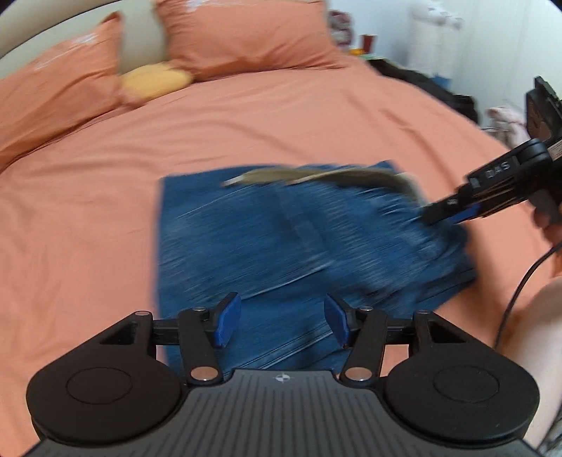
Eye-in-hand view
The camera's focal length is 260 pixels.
> How far would I have to move to get from the spot at pixel (437,66) to the spot at pixel (137,196) in a straight line? I need it in centimeters. Format: JSON
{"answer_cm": 187.3}
> Where in the image can you see the yellow cushion? Format: JSON
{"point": [155, 79]}
